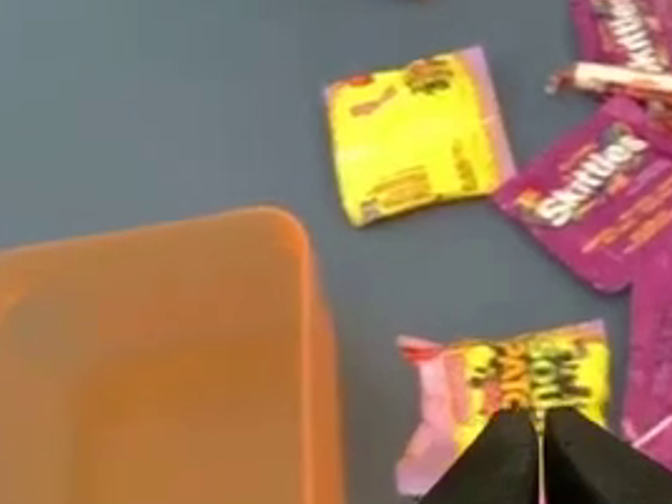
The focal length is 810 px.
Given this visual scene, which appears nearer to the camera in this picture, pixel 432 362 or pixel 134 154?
pixel 432 362

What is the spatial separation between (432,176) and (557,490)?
0.27 meters

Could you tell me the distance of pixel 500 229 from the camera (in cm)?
34.2

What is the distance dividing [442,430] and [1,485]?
0.505ft

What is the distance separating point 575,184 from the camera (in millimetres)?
340

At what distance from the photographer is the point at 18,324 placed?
0.32 m

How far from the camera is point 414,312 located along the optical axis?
0.33m

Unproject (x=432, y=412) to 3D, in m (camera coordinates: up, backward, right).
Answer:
(-0.056, -0.278, 0.034)

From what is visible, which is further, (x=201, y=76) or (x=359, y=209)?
(x=201, y=76)

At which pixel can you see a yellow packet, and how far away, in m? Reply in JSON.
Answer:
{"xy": [520, 382], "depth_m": 0.278}

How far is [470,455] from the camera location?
8.6 cm

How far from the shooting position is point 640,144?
343 mm

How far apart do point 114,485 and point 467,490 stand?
0.27m

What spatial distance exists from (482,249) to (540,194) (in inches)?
1.39

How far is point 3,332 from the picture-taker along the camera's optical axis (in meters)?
0.32

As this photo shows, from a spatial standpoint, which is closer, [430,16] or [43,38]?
[430,16]

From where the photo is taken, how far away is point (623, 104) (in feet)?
1.17

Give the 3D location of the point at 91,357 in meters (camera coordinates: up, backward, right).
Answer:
(-0.044, -0.347, -0.097)
